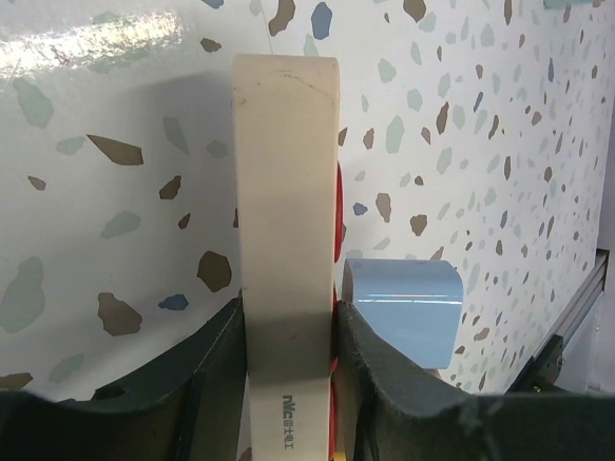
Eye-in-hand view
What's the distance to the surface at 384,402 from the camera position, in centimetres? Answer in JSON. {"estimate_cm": 6.1}
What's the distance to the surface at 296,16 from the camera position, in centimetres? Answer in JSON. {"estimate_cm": 17.5}
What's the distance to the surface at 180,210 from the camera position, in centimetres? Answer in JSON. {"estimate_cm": 15.7}
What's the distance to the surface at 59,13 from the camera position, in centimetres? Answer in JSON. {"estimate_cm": 12.1}
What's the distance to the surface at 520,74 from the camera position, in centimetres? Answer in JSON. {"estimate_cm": 32.3}
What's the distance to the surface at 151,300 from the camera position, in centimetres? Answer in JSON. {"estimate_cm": 15.6}
